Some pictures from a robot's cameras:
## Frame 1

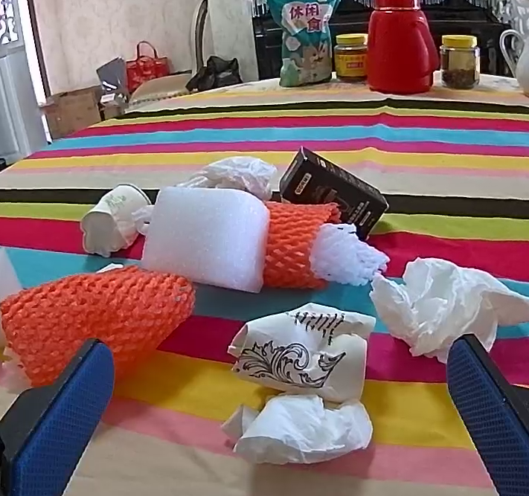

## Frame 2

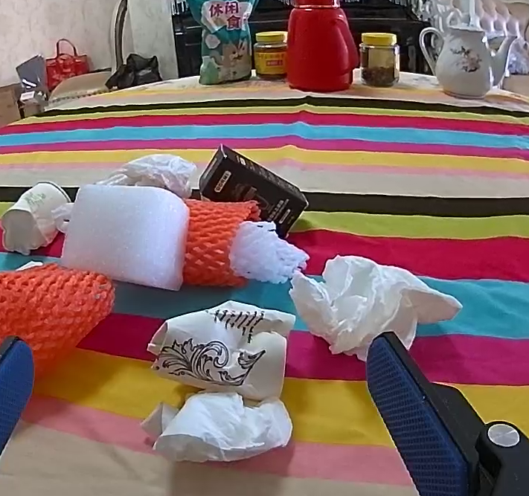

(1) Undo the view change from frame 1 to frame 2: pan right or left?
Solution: left
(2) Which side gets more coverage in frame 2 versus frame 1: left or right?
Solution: right
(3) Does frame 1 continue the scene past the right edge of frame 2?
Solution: no
